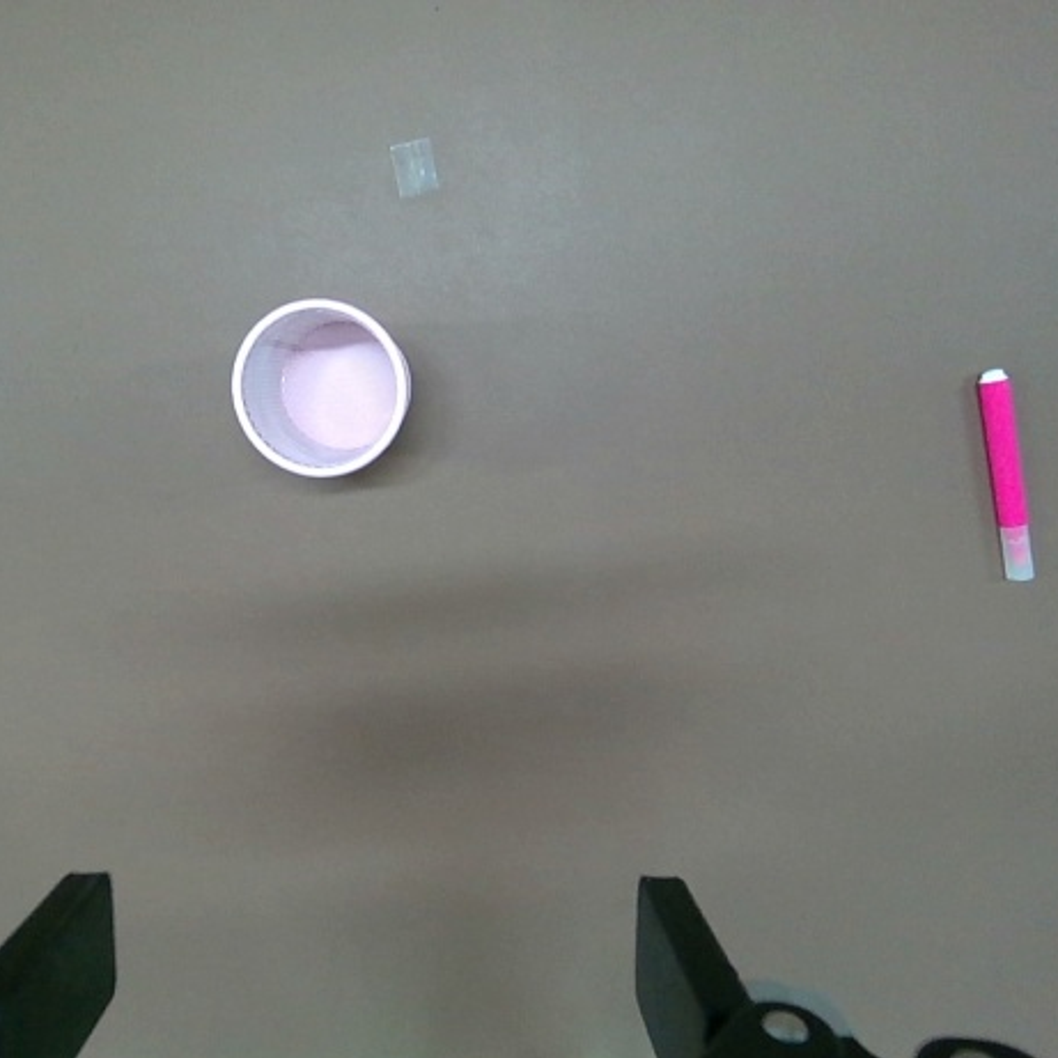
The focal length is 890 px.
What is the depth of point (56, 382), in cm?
55.6
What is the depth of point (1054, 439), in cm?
53.9
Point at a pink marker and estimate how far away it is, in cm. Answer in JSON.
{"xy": [994, 391], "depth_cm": 52.7}
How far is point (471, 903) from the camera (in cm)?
61.8
